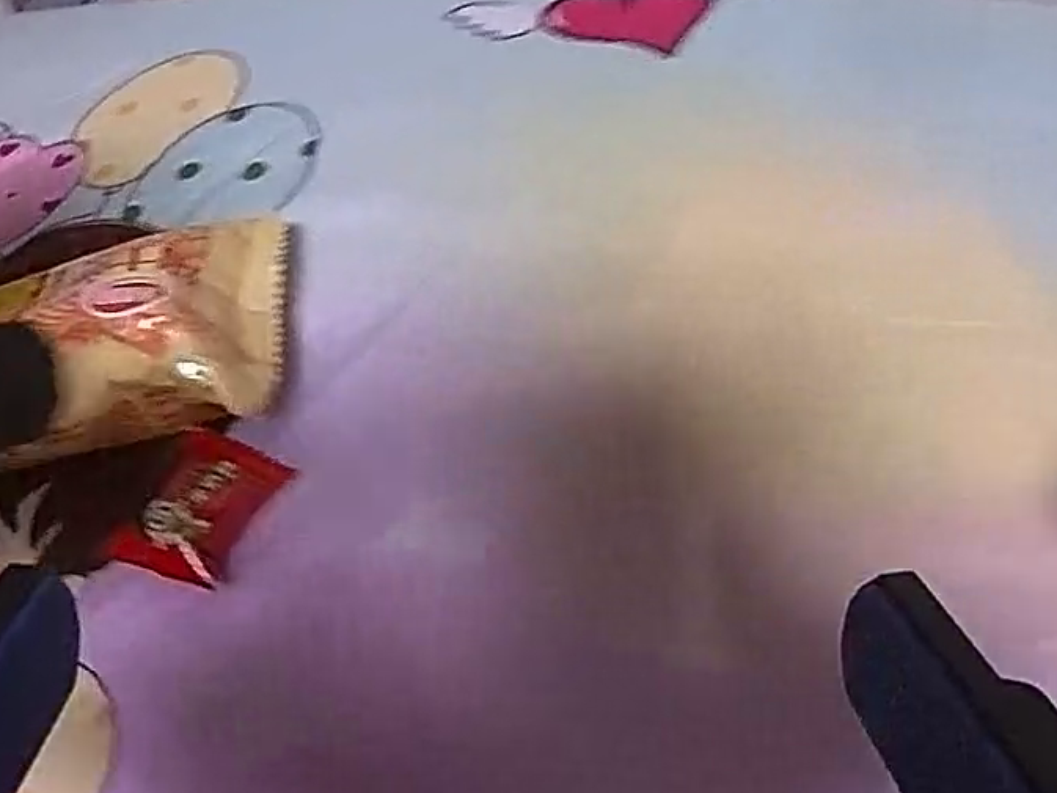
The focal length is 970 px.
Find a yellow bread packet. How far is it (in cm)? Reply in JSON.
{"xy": [168, 325], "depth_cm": 20.4}
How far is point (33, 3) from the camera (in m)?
0.466
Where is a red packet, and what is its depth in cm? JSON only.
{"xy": [220, 481], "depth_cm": 20.5}
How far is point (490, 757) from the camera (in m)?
0.167
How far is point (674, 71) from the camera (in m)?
0.278
